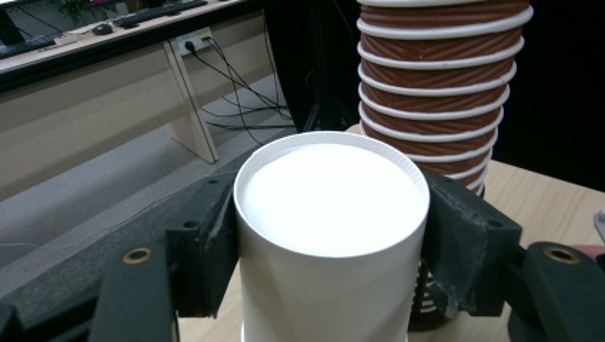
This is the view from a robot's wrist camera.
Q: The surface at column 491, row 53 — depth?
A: Approximately 146 mm.
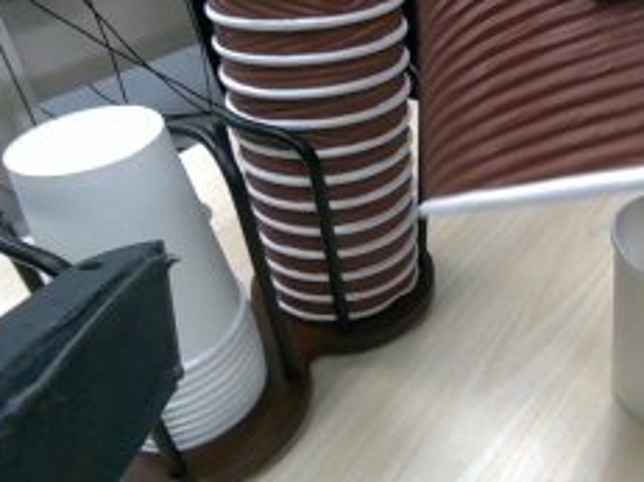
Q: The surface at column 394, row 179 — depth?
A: Approximately 287 mm.
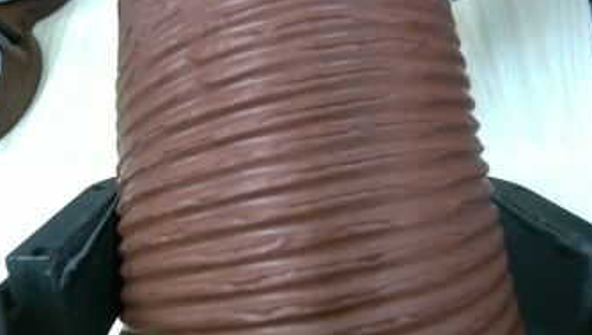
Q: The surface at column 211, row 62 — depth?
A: Approximately 56 mm.
